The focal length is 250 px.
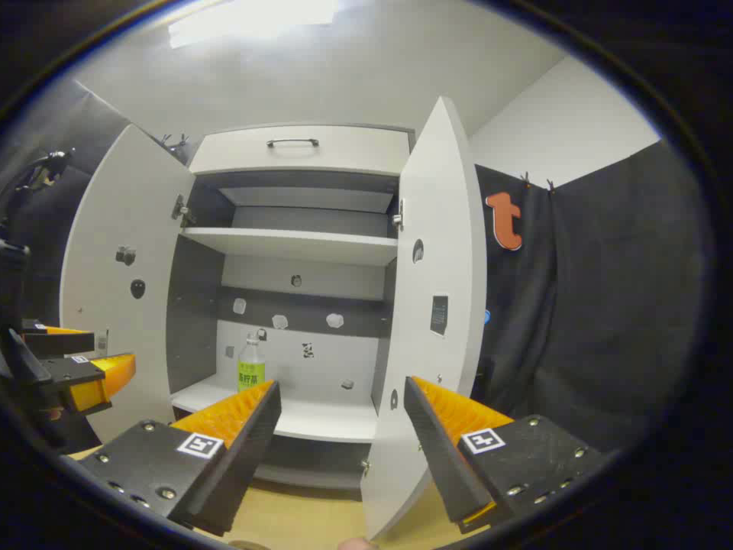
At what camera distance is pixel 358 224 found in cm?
73.7

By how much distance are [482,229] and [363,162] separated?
0.37 metres

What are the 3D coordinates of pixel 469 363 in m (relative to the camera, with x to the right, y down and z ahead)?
(0.085, 0.079, 0.173)

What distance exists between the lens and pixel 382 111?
60.92 inches

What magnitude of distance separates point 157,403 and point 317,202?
72.8cm

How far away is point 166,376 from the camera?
0.36 meters

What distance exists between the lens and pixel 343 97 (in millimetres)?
1392

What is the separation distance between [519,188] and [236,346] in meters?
1.36

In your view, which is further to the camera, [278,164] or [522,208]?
[522,208]

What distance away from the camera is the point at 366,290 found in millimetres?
711

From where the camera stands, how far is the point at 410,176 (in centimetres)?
40.5

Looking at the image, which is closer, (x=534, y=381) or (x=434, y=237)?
(x=434, y=237)

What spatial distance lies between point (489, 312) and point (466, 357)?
29.62 inches

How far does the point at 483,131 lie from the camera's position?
5.338ft

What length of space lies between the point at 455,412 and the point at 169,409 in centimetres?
63.0

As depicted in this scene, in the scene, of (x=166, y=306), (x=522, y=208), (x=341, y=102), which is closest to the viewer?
(x=166, y=306)

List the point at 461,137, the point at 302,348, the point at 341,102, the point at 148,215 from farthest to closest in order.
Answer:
the point at 341,102, the point at 302,348, the point at 148,215, the point at 461,137

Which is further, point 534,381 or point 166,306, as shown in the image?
point 534,381

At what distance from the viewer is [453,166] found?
222 mm

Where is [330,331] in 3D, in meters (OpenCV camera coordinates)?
(-0.103, 0.188, 0.687)

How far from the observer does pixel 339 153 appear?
1.535ft

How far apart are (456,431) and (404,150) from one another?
56.7 cm

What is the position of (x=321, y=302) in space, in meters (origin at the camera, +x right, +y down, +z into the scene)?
(-0.129, 0.089, 0.695)
